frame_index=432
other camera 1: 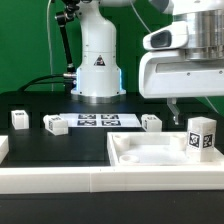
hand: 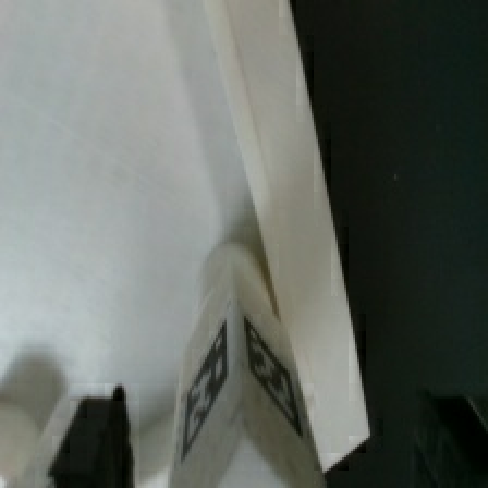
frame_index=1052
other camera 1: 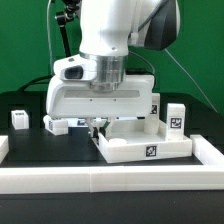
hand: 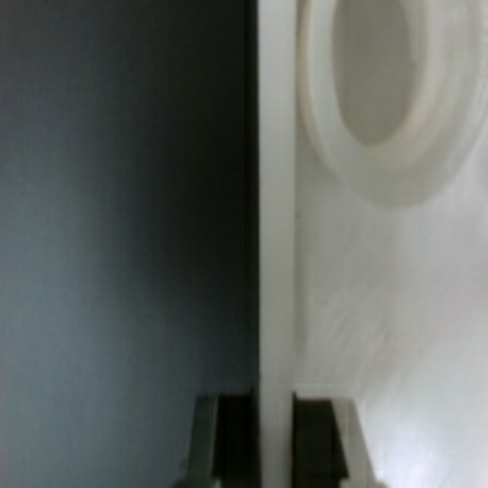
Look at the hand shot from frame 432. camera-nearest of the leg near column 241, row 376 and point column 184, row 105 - the leg near column 241, row 376
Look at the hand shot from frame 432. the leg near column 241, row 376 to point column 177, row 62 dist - 3.5 inches
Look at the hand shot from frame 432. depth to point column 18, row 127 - 5.5 inches
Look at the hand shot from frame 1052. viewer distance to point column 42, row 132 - 3.9 inches
